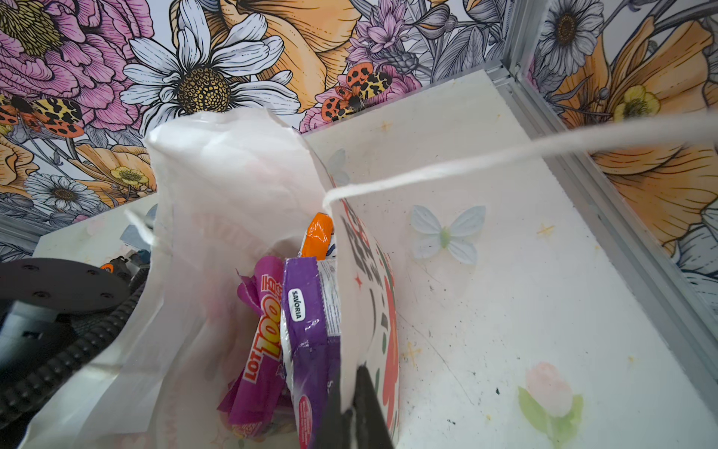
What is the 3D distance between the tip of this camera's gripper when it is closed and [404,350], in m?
0.245

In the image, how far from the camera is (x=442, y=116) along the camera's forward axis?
17.72 inches

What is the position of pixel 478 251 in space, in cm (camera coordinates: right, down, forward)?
(17.0, 1.8, 34.0)

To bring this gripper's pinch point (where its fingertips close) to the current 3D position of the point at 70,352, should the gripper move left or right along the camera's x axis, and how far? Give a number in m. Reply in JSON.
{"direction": "left", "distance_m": 0.155}

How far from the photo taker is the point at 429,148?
1.411 feet

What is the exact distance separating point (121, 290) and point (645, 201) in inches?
22.69

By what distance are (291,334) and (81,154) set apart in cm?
64.2

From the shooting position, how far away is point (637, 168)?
333mm

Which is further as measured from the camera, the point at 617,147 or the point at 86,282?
the point at 617,147

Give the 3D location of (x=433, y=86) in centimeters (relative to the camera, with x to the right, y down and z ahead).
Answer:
(15.7, -27.2, 48.4)

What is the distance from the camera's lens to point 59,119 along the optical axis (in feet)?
1.473

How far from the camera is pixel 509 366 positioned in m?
0.281

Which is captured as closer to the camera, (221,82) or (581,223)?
(581,223)

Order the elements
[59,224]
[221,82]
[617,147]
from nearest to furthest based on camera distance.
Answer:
[617,147], [221,82], [59,224]

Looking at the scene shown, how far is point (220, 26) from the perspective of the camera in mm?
379

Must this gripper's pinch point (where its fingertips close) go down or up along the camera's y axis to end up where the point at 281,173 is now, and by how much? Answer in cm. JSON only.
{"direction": "up", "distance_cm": 10.1}

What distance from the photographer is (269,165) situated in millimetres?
205

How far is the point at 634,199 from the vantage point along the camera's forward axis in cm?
34.7

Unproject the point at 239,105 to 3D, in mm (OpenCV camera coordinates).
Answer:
(-216, -237, 483)

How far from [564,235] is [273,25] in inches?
19.72

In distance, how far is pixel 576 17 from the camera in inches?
14.24

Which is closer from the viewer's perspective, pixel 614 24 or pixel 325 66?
pixel 614 24

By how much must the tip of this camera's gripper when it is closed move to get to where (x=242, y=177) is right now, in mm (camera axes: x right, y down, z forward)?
(-92, -98, 119)

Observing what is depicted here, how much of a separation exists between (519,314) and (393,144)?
12.32 inches

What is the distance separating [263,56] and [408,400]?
524 millimetres

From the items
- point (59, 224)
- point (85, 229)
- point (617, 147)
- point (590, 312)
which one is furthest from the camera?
point (59, 224)

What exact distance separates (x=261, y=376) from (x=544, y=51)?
2.024 ft
